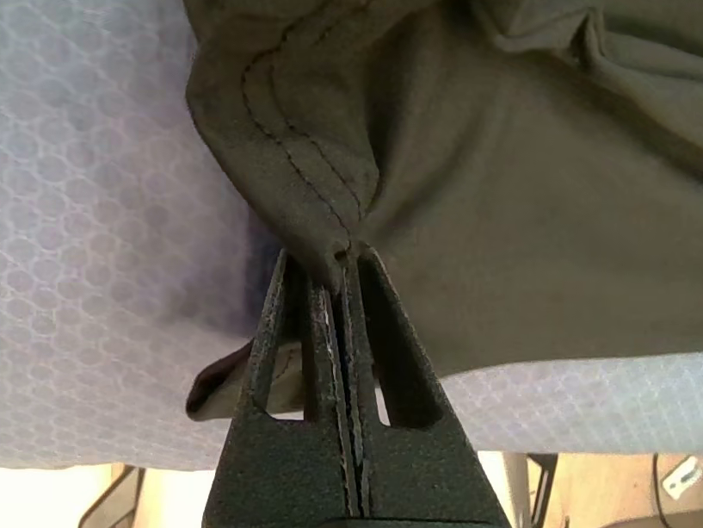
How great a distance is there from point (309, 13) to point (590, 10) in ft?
0.213

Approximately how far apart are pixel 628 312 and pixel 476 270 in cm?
5.9

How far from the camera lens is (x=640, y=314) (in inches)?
7.63

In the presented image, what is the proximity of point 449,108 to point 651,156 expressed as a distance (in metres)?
0.060

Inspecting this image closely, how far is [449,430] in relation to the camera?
0.286ft

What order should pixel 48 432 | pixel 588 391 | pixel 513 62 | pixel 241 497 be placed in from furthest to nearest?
pixel 588 391, pixel 48 432, pixel 513 62, pixel 241 497

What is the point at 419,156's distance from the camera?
0.469 feet

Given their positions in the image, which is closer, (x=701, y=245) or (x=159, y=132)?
(x=159, y=132)

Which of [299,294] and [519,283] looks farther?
[519,283]

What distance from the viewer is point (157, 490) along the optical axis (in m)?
0.546

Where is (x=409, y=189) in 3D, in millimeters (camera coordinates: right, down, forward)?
(14, -19, 146)

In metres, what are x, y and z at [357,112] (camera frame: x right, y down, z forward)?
(0.001, -0.035, 0.134)

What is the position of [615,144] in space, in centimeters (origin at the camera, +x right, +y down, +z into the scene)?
(6.8, -3.1, 15.8)

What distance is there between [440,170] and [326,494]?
0.307 ft

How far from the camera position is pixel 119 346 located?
0.501 feet

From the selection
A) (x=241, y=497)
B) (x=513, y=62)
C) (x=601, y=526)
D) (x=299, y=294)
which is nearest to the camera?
(x=241, y=497)

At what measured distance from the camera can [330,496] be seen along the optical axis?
76 millimetres

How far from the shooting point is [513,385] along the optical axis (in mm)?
215

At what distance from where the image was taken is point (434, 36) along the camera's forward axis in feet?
0.428

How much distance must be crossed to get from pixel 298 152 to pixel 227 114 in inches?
0.68

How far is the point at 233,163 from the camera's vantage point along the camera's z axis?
0.115 meters

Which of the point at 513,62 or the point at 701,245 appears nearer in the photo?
the point at 513,62
